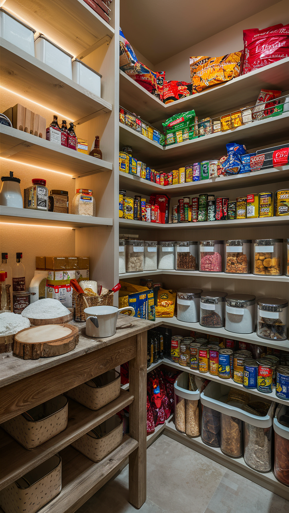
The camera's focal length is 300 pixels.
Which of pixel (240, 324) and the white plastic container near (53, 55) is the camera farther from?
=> Pixel (240, 324).
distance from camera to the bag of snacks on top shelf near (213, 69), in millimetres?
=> Around 1765 mm.
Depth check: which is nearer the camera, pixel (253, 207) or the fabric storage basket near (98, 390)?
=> The fabric storage basket near (98, 390).
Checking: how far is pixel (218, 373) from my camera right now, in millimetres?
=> Around 1751 mm.
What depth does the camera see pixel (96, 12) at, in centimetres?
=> Around 142.4 cm.
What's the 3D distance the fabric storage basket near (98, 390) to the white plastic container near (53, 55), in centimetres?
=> Around 148.4 cm.
